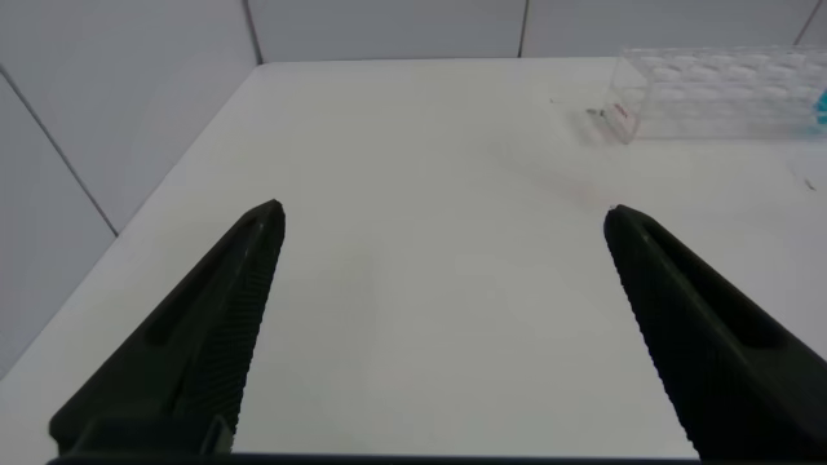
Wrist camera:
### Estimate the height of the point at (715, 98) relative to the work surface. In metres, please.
0.039 m

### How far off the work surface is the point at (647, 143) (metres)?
0.000 m

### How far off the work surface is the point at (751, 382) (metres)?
0.172 m

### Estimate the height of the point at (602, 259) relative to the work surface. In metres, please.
0.000 m

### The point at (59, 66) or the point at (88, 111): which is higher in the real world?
the point at (59, 66)

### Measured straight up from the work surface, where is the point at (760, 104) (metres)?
0.032 m

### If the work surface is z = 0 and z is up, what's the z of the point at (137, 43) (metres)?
0.114 m

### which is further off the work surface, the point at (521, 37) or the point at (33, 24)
the point at (33, 24)

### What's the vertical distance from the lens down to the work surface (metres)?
0.237 m

